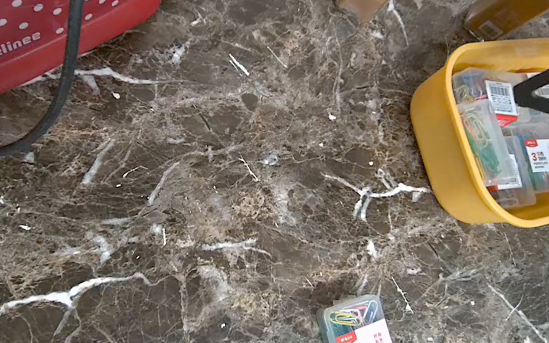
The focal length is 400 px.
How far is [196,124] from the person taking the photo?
344 millimetres

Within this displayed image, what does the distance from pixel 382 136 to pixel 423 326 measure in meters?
0.169

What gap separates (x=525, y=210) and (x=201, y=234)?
331 mm

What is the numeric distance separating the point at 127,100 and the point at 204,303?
0.170 meters

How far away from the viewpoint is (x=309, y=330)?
1.129 ft

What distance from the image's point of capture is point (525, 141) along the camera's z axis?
45.7cm

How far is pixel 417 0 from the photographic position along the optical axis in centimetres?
49.0

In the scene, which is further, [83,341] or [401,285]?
[401,285]

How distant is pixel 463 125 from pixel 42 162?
354mm

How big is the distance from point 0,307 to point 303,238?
0.792 ft

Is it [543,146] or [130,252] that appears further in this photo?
[543,146]

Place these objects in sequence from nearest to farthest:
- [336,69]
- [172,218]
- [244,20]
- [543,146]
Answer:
[172,218] → [244,20] → [336,69] → [543,146]

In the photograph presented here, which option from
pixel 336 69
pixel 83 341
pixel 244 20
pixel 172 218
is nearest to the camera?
pixel 83 341

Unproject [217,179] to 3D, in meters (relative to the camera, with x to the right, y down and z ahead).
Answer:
(-0.052, 0.006, 0.340)

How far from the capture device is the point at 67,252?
0.279m

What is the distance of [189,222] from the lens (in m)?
0.322

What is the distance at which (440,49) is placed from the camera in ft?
1.596

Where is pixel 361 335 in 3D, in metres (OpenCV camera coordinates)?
(0.065, 0.121, 0.334)

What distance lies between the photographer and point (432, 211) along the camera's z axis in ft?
1.395

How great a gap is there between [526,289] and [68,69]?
1.537 feet

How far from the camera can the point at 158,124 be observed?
329 millimetres

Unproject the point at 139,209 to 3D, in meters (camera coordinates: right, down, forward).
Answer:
(-0.110, 0.029, 0.308)

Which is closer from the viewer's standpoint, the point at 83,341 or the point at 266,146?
the point at 83,341
